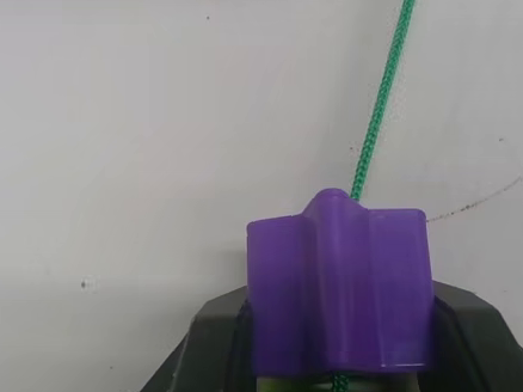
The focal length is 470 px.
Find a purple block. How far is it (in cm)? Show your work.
Location: (340, 276)
Edge pixels: (249, 286), (430, 277)
Size in the image = sqrt((430 - 249)^2 + (286 - 277)^2) = 181 px
Real size: about 3.2 cm
Depth = focal length * real size / size in the image = 470 * 3.2 / 181 = 8.3 cm
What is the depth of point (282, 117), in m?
0.122
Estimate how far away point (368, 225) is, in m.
0.082
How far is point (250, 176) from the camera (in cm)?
11.8
